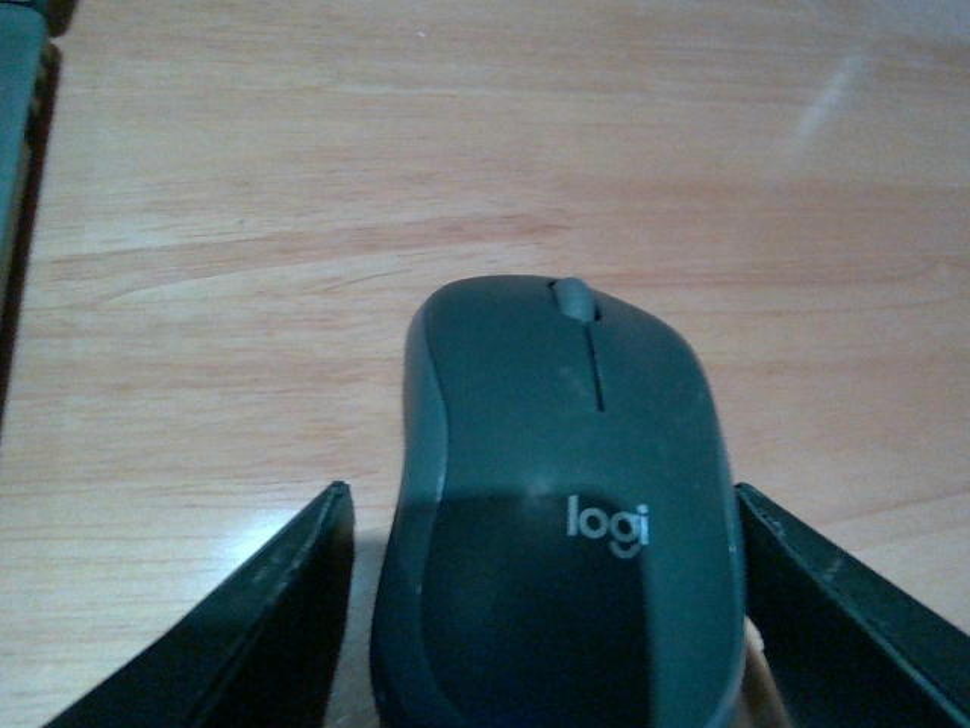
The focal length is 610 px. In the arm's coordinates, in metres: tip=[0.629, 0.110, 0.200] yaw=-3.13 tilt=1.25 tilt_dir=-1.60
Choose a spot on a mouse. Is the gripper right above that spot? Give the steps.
Mouse: at (561, 396)
Going straight down, the gripper lands at: (532, 506)
Gap right in the image ≈ 0.001 m
Gap up in the image ≈ 0.010 m
Image right, in the arm's axes = (cos(yaw), sin(yaw)) = (cos(-3.13), sin(-3.13)) = (-1.000, -0.012)
Image up, in the arm's axes = (-sin(yaw), cos(yaw)) = (0.012, -1.000)
Move = gap right × image right + gap up × image up = 0.001 × (-1.000, -0.012) + 0.010 × (0.012, -1.000) = (-0.001, -0.010) m
Goal = tip + move = (0.629, 0.110) + (-0.001, -0.010) = (0.628, 0.100) m
Distance to move = √((-0.001)² + (-0.010)²) = 0.010 m
Lined up (within 0.02 m)? 0.010 < 0.02, so yes
